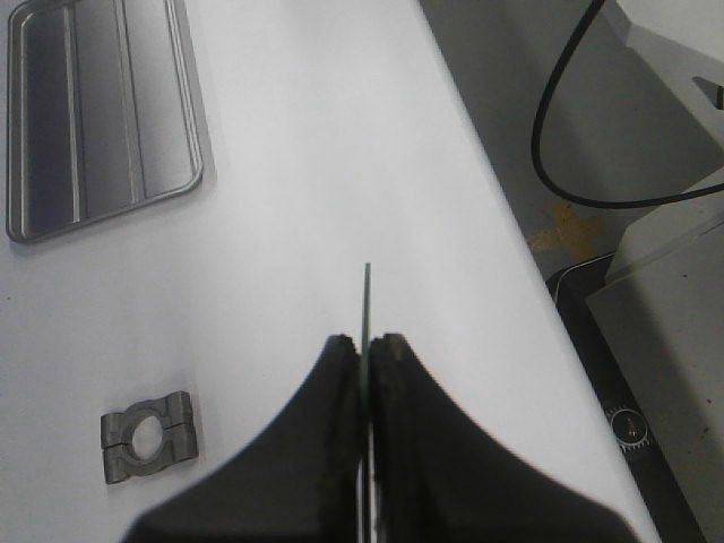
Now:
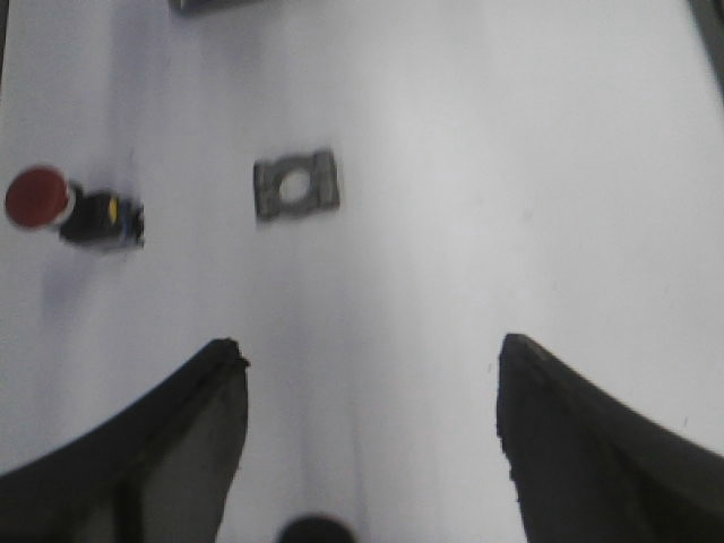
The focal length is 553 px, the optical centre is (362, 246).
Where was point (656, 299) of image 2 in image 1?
hidden
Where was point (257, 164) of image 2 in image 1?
[105, 414]
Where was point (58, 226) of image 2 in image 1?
out of view
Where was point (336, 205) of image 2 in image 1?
[193, 458]
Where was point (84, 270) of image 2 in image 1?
out of view
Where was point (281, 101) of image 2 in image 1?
[131, 337]
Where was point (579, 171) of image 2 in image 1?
hidden
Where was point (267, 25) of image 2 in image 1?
[115, 254]
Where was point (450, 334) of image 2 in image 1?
out of view
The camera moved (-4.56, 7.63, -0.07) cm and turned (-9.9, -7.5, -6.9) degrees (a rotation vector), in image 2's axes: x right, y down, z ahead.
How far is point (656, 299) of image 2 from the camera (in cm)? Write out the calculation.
Match in image 1: hidden, so can't triangulate
Depth by eye ≈ 27.9 cm
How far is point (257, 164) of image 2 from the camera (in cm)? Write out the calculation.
Match in image 1: (105, 414)
Lens distortion: small
Corrected for the turn = (105, 414) rotated by (9.9, 7.5, 6.9) degrees = (184, 283)
Parallax in y = 283 - 164 = 119 px
Pixels from centre = 283 - 246 = 37 px
Depth = (focal length × move down - pixels from centre × move ahead) / parallax = (553 × 7.63 - 37 × (-0.07)) / 119 = (4219.39 - (-2.59)) / 119 = 4221.98 / 119 = 35.5 cm
